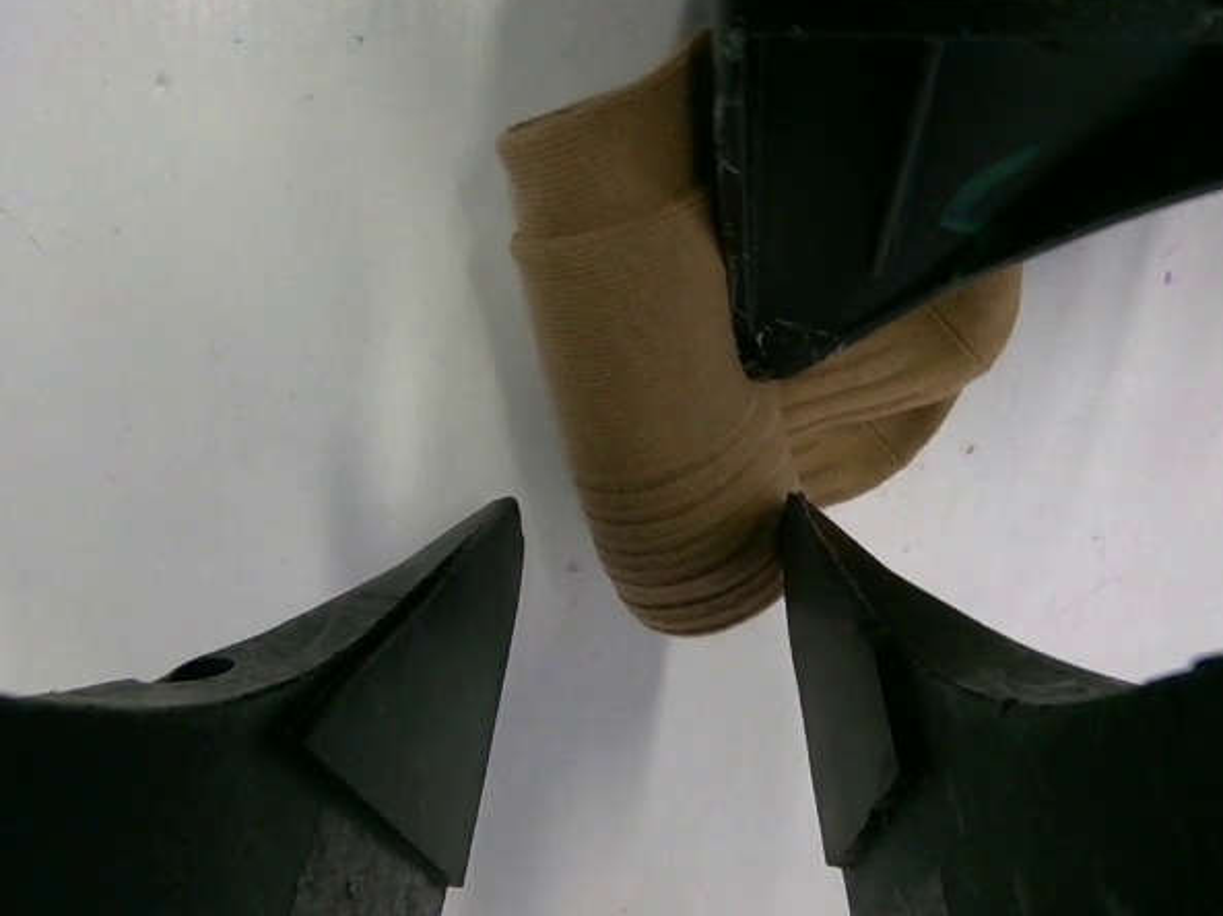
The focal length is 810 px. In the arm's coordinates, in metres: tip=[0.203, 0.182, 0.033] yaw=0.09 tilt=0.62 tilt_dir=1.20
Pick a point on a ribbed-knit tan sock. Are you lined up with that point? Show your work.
Ribbed-knit tan sock: at (689, 452)
Spot straight below the gripper: (647, 518)
Gap right in the image ≈ 0.006 m
Gap up in the image ≈ 0.014 m
Image right, in the arm's axes = (cos(yaw), sin(yaw)) = (cos(0.09), sin(0.09)) = (0.996, 0.090)
Image up, in the arm's axes = (-sin(yaw), cos(yaw)) = (-0.090, 0.996)
Move = gap right × image right + gap up × image up = 0.006 × (0.996, 0.090) + 0.014 × (-0.090, 0.996) = (0.005, 0.014) m
Target = tip + move = (0.203, 0.182) + (0.005, 0.014) = (0.208, 0.196) m
Length of the move = √(0.005² + 0.014²) = 0.015 m
Lined up (within 0.02 m)? 0.015 < 0.02, so yes
